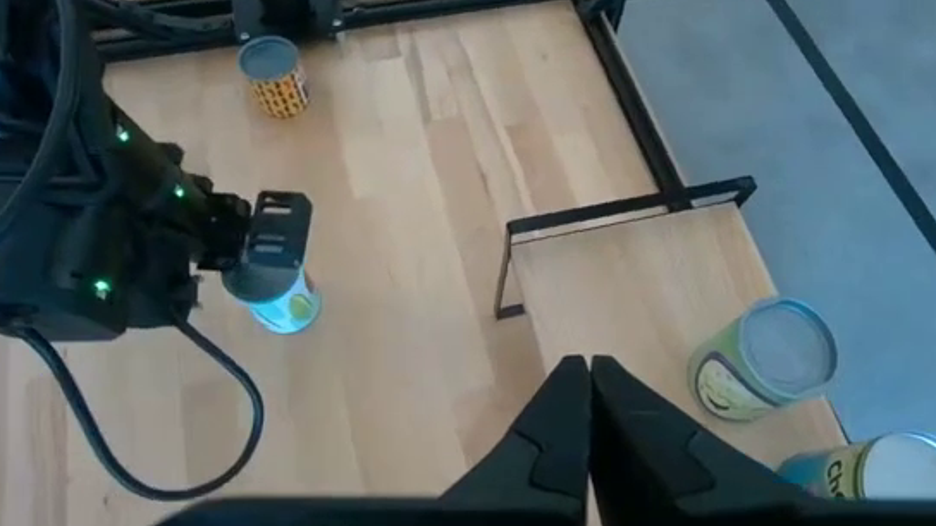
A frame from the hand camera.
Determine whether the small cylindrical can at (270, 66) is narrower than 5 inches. yes
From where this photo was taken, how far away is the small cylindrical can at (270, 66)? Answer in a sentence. From the viewpoint of this photo, the small cylindrical can at (270, 66) is 23.6 inches away.
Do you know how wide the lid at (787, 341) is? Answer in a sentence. Width-wise, the lid at (787, 341) comes in at 2.3 inches.
